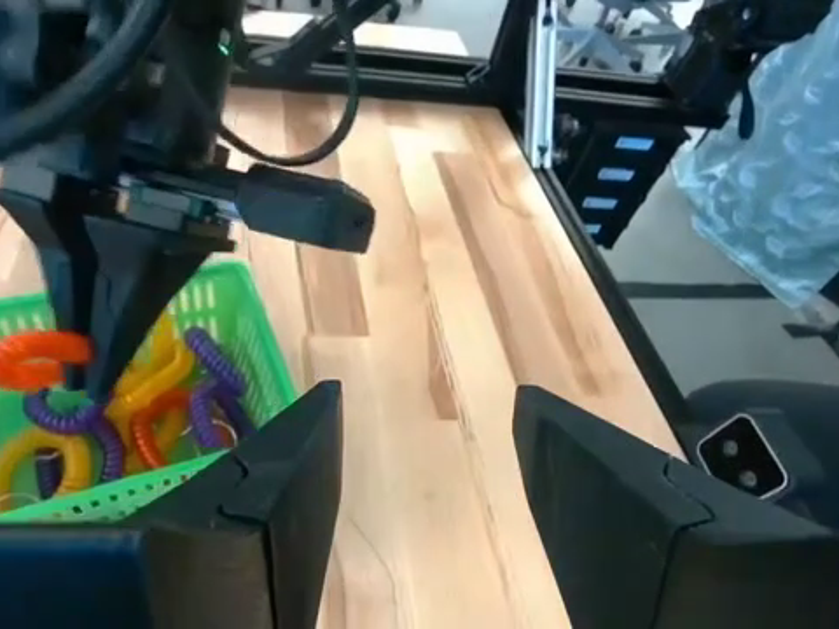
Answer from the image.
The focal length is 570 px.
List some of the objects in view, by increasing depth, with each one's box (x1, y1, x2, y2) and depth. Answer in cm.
1. purple spiral coil: [35, 447, 63, 500], 25.7 cm
2. purple spiral coil: [189, 381, 224, 449], 26.0 cm
3. purple spiral coil: [89, 416, 126, 482], 26.5 cm
4. purple spiral coil: [185, 327, 246, 397], 28.3 cm
5. purple spiral coil: [211, 384, 257, 439], 28.4 cm

